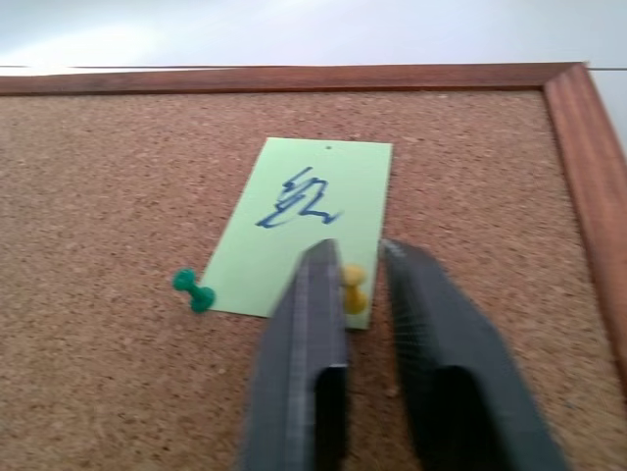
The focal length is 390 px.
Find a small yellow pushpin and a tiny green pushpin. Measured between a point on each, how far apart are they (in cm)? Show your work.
Small yellow pushpin: at (354, 275), depth ≈ 10.7 cm
Tiny green pushpin: at (183, 282), depth ≈ 10.4 cm
Difference across the image ≈ 4.6 cm
Depth difference = 10.7 − 10.4 = 0.3 cm
Distance = √(difference across the image² + depth difference²) = √(4.6² + 0.3²) = 4.6 cm
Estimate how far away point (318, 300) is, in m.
0.07
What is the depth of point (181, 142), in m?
0.16
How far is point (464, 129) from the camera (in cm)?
14.7
